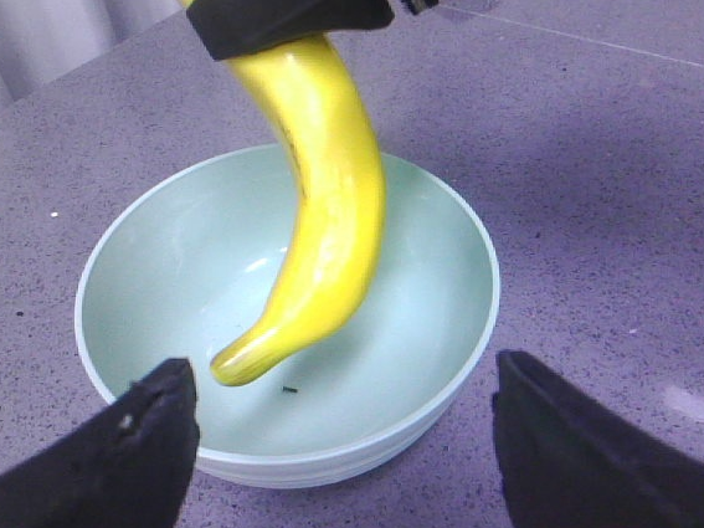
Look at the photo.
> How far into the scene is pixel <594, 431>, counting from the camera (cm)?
8.4 centimetres
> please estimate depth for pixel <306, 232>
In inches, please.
9.6 inches
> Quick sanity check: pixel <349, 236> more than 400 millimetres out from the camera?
no
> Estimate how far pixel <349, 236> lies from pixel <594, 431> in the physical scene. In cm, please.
16.3 centimetres
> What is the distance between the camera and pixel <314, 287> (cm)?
24.2 centimetres
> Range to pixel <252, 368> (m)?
0.252 metres
